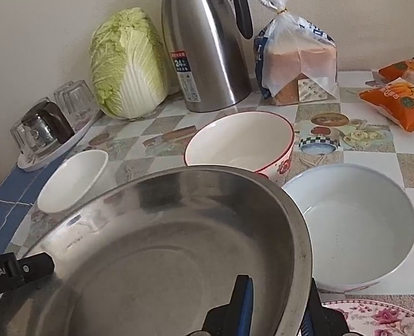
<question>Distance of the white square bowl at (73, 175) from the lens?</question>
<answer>Approximately 40.3 cm.</answer>
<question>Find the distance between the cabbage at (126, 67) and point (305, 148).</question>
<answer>33.7 cm</answer>
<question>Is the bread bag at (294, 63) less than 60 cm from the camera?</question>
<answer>Yes.</answer>
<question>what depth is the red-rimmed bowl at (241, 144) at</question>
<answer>Somewhere near 35.0 cm.</answer>
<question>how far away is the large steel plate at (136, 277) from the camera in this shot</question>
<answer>Close to 18.8 cm.</answer>
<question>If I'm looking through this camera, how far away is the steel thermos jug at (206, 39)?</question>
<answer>About 43.0 cm.</answer>
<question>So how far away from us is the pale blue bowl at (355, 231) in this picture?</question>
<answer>Around 21.5 cm.</answer>
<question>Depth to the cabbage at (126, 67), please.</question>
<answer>47.7 cm, roughly.</answer>
